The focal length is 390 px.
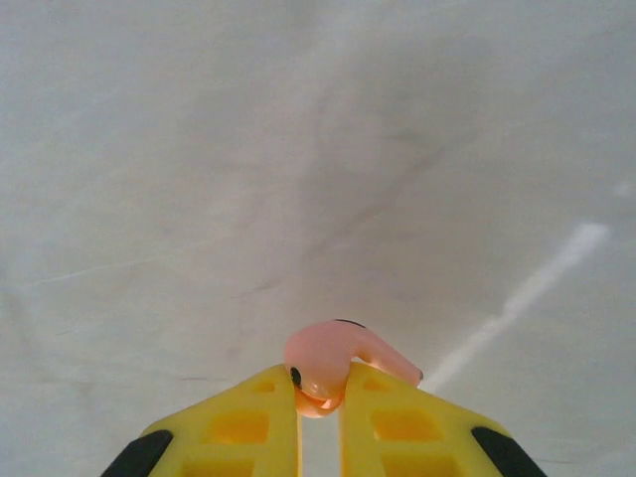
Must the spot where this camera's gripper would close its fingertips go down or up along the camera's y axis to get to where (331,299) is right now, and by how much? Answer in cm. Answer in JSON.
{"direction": "up", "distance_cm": 1.9}

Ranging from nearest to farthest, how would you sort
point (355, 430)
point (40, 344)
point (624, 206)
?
point (355, 430)
point (624, 206)
point (40, 344)

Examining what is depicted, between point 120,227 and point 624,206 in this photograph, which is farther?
point 120,227

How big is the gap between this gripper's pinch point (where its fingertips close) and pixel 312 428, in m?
0.040

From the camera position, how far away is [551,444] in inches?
4.18

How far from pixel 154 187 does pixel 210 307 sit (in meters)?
0.038

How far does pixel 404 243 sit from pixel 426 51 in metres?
0.044

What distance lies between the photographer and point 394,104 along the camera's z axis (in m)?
0.087

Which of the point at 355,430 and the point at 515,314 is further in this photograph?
the point at 515,314

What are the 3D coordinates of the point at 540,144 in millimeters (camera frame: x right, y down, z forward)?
(49, -20, 83)

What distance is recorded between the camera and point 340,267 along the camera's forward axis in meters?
0.103

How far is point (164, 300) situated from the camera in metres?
0.120

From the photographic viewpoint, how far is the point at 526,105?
81 millimetres

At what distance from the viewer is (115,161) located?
108 mm

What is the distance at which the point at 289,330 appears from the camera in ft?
0.372

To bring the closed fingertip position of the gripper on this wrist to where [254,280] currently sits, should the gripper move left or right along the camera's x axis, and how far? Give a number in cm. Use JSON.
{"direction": "left", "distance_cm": 1.8}

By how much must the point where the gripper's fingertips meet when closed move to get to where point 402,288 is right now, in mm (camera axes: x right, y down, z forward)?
(22, -22, 8)

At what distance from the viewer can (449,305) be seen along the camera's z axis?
0.100 m

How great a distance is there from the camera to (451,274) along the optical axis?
97 mm

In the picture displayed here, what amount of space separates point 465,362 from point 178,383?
91mm

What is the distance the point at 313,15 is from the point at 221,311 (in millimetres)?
82

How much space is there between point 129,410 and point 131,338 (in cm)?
3.3

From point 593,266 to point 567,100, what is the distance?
38 mm

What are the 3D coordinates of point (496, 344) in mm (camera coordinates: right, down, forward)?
(47, 27, 100)

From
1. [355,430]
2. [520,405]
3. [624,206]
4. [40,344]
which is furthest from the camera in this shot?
[40,344]

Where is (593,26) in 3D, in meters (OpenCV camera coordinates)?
(0.054, -0.041, 0.074)

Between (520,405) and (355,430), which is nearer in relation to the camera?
(355,430)
